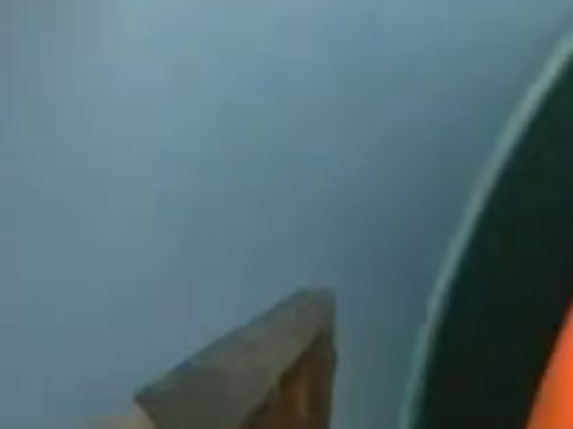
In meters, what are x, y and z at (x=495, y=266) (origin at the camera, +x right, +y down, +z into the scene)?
(0.033, 0.008, 0.140)

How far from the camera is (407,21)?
0.594 ft

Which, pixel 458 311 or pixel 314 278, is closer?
pixel 458 311

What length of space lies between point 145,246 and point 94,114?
24 millimetres

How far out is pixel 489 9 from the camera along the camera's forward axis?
0.190m

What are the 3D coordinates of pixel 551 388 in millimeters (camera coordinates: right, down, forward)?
(35, 23, 118)

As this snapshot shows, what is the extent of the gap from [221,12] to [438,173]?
0.056 m

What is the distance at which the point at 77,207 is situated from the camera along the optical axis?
159 millimetres

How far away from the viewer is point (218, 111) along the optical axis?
0.167 metres

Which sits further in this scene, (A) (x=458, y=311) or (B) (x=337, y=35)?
(B) (x=337, y=35)

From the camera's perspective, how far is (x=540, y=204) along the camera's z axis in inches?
5.57

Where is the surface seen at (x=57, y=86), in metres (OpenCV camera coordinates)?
(-0.036, -0.021, 0.154)

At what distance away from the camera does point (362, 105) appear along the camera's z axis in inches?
7.06

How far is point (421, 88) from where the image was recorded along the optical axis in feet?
0.605

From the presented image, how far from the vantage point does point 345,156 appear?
7.03 inches

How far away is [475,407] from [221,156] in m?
0.063

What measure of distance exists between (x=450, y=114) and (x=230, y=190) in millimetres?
50

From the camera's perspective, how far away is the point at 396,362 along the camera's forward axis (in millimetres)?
186
